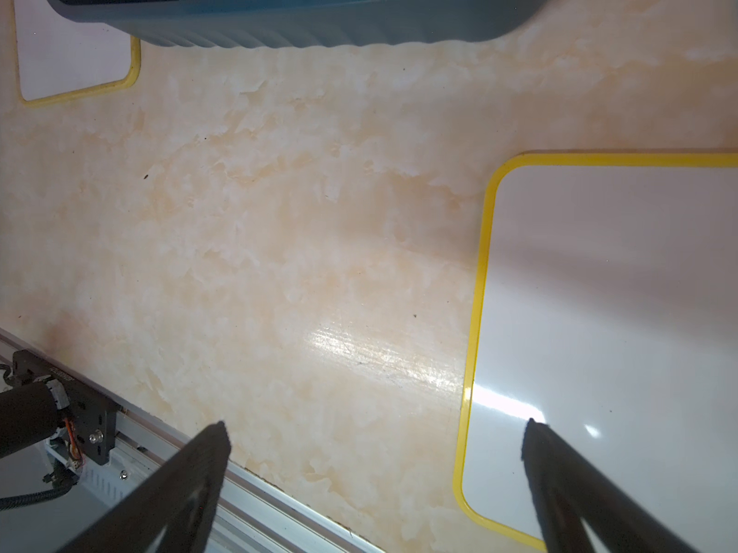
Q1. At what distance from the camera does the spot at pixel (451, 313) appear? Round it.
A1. 20 cm from the camera.

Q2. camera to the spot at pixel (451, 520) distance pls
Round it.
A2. The camera is 21 cm from the spot at pixel (451, 520).

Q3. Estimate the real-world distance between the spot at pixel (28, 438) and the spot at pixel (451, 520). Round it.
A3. Straight line: 44 cm.

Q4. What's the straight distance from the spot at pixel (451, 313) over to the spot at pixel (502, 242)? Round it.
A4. They're about 5 cm apart.

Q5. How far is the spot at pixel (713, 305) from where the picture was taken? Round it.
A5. I'd estimate 15 cm.

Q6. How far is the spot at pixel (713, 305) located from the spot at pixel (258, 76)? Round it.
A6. I get 31 cm.

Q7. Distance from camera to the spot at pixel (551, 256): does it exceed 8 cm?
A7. yes

